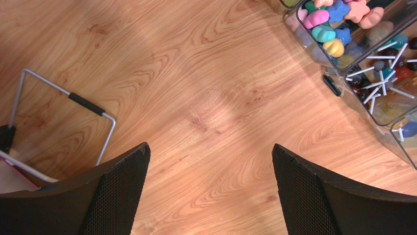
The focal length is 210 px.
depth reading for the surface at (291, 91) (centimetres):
28.0
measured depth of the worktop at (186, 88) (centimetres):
29.3
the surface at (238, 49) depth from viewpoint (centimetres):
26.8
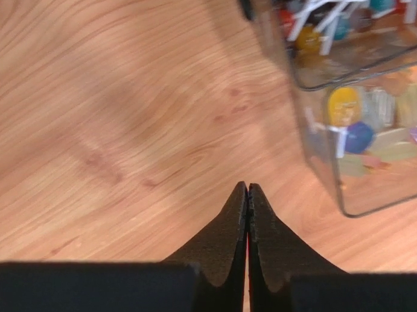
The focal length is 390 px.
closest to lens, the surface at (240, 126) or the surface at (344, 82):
surface at (344, 82)
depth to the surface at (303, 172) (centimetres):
26.2
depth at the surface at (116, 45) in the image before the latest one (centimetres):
28.2
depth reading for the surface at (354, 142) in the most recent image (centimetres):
24.3
